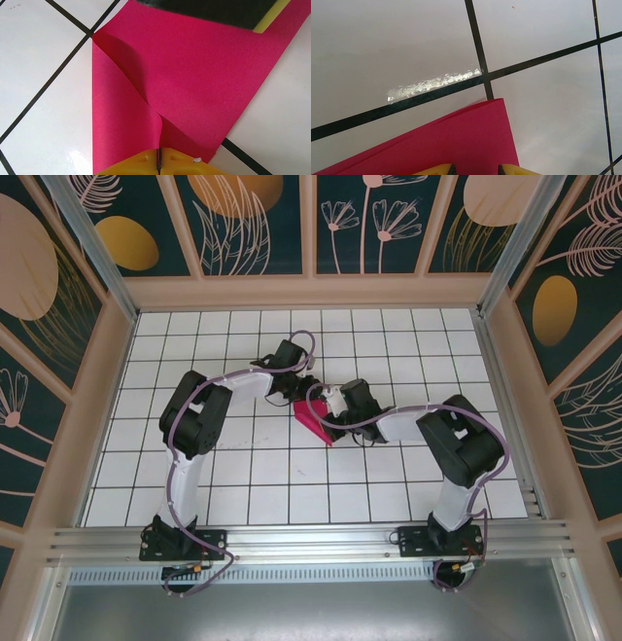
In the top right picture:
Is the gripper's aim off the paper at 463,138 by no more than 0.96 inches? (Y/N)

Y

